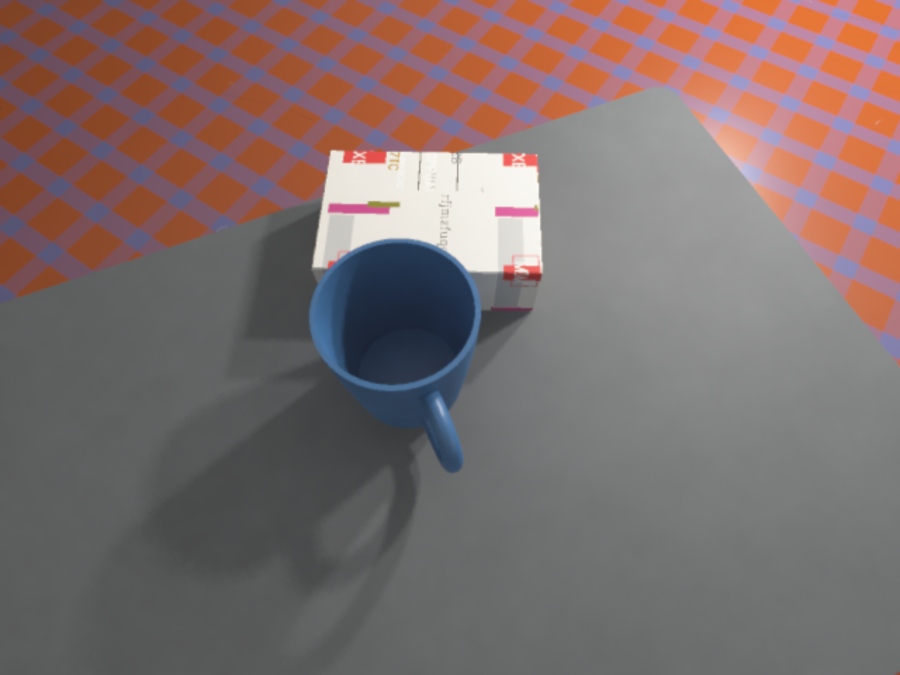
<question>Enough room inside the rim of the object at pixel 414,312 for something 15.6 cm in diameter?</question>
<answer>no</answer>
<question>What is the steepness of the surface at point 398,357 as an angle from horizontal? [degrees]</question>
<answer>0</answer>
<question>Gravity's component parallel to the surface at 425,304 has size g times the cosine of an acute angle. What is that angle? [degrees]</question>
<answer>6</answer>
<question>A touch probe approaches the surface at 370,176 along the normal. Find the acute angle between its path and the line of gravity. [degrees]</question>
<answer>0</answer>
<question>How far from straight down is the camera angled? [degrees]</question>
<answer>25</answer>
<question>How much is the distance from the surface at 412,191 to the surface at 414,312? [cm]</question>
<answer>7.3</answer>
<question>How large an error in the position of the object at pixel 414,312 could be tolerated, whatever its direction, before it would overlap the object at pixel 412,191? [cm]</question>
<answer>0.9</answer>
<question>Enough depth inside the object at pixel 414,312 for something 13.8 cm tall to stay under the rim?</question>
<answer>no</answer>
